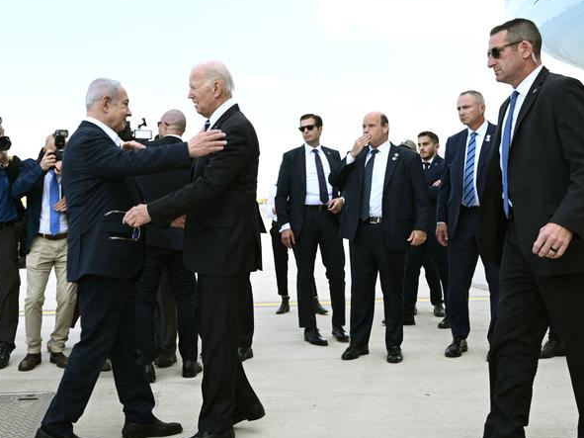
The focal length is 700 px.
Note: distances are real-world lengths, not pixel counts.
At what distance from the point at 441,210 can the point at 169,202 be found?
3.09 metres

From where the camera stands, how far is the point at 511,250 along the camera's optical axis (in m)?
3.12

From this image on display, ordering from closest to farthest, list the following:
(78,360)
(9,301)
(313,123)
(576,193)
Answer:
1. (576,193)
2. (78,360)
3. (9,301)
4. (313,123)

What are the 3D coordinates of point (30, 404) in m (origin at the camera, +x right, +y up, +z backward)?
(-1.58, -1.12, -4.23)

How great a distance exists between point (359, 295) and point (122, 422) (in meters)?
2.34

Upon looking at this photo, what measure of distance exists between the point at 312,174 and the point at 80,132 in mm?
3276

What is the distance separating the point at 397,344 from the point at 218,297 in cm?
243

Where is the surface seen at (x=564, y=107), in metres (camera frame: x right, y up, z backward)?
(1.10, 0.45, -2.87)

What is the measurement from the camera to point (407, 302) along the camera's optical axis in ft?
23.8

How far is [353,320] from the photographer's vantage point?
5.62 meters

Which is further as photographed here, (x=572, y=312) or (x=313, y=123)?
(x=313, y=123)

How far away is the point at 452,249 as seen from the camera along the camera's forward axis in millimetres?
5656

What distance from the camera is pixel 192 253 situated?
3484 millimetres

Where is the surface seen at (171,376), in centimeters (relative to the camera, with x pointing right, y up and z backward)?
(-87, -113, -503)

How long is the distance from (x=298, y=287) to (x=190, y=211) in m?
3.02

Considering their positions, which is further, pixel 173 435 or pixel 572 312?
pixel 173 435

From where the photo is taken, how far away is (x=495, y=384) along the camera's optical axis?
3064mm

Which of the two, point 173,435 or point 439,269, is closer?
point 173,435

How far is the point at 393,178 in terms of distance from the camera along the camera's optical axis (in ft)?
18.4

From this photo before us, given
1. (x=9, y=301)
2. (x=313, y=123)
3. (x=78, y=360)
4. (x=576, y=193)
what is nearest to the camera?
(x=576, y=193)

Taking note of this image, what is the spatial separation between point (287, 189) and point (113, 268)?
10.9 feet

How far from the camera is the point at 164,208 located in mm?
3344

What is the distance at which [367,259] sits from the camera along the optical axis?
564cm
